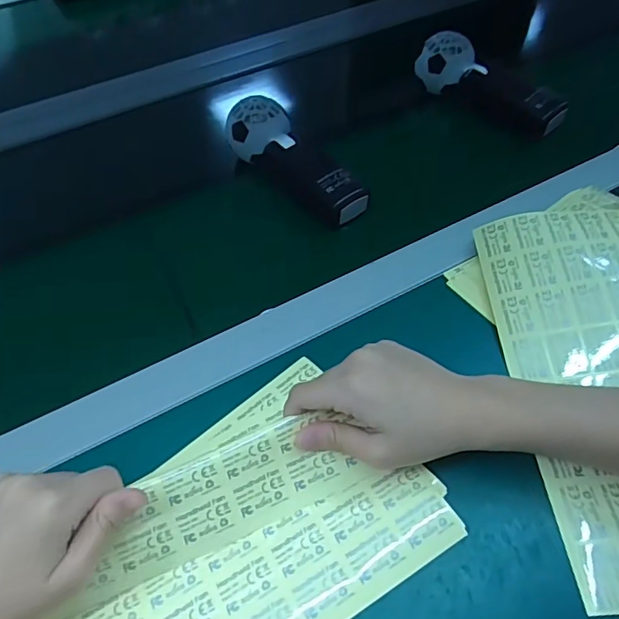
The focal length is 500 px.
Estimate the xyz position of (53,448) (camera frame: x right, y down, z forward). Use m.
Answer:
(-0.167, 0.091, 0.328)

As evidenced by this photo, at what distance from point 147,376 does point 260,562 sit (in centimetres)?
15.7

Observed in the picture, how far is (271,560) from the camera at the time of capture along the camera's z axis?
280mm

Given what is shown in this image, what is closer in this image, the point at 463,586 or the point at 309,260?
the point at 463,586

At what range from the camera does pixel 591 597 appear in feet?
0.868

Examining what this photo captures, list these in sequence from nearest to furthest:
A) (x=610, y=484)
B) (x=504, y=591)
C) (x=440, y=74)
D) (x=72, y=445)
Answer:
(x=504, y=591) < (x=610, y=484) < (x=72, y=445) < (x=440, y=74)

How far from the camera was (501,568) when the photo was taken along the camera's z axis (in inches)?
10.78

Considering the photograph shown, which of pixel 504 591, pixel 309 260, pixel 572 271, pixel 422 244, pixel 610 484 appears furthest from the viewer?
pixel 309 260

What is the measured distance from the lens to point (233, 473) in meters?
0.289

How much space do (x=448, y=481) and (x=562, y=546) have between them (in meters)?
0.068

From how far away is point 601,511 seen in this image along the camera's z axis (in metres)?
0.287

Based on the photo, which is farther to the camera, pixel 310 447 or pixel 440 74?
pixel 440 74

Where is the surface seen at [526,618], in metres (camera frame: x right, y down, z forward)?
(0.113, 0.161, 0.261)

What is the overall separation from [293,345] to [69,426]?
16.3cm

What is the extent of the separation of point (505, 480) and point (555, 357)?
0.317 feet

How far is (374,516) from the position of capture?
0.291 metres

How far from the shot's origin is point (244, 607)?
0.266 metres

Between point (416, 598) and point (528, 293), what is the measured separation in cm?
22.1

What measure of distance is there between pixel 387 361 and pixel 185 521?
14.5cm

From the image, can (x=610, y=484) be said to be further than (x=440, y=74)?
No

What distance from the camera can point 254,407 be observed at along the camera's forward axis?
338mm

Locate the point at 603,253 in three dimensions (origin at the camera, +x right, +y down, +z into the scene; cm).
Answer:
(21.8, -4.2, 37.2)

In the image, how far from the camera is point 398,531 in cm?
28.5
